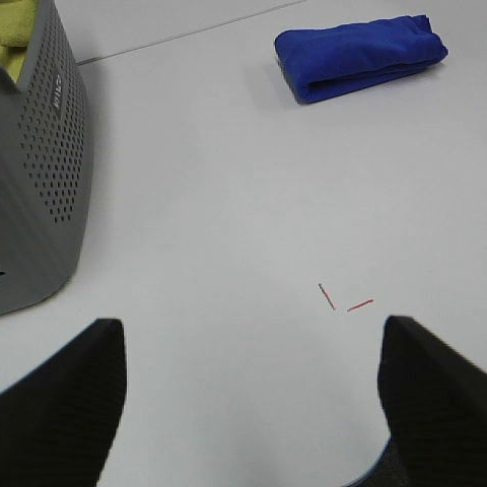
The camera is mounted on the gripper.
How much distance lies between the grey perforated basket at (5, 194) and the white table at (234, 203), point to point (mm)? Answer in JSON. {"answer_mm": 213}
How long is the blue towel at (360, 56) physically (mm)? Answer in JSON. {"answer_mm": 171}
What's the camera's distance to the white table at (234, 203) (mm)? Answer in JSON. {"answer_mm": 492}
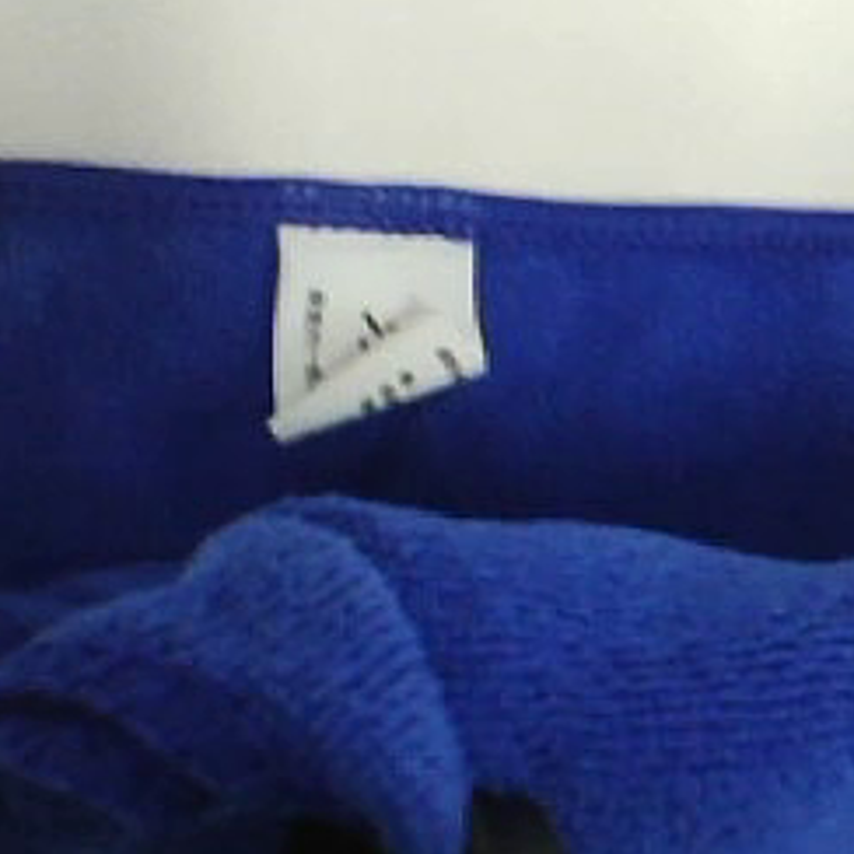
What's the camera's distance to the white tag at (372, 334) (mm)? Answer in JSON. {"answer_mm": 202}
